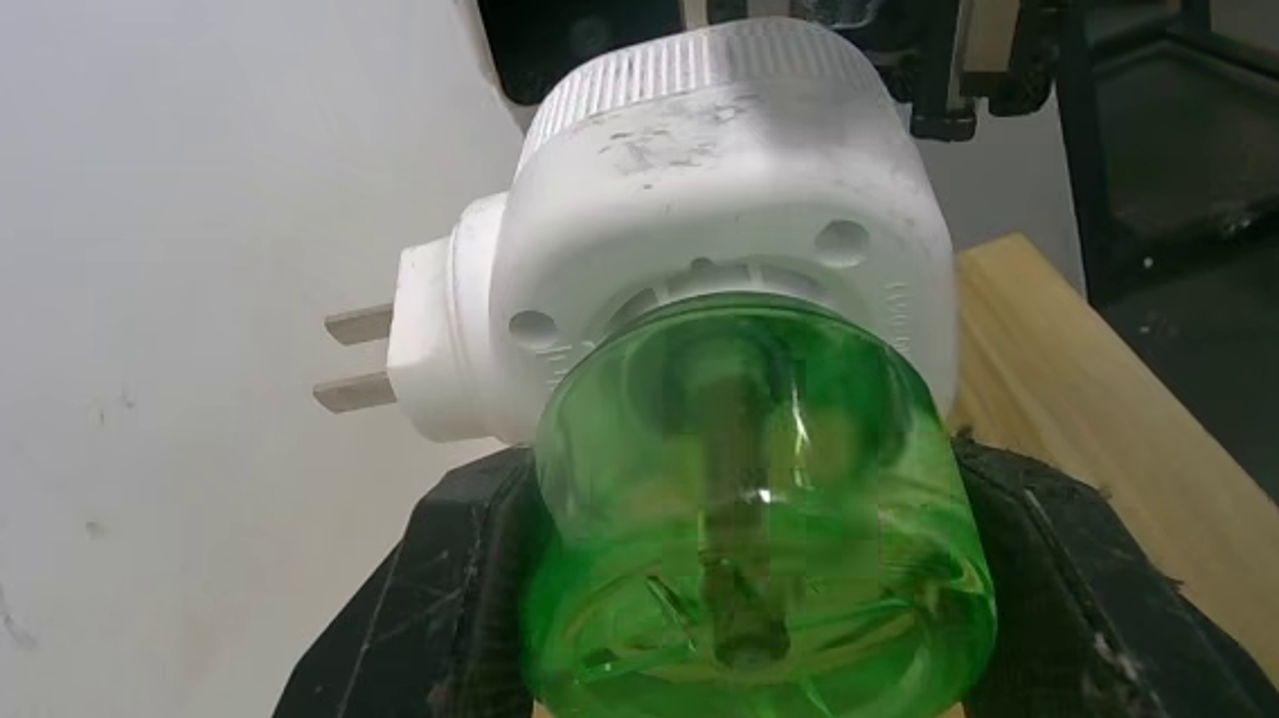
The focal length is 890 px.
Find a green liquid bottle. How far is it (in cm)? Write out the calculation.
Position in the image: (759, 593)
Opposite edges: (555, 530), (973, 530)
Apparent span = 973 - 555 = 418 px
Physical span: about 3.6 cm
Depth = focal length * physical span / apparent span = 890 * 3.6 / 418 = 7.7 cm
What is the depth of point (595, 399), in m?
0.085
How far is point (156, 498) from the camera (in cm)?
34.7
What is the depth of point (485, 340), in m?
0.106
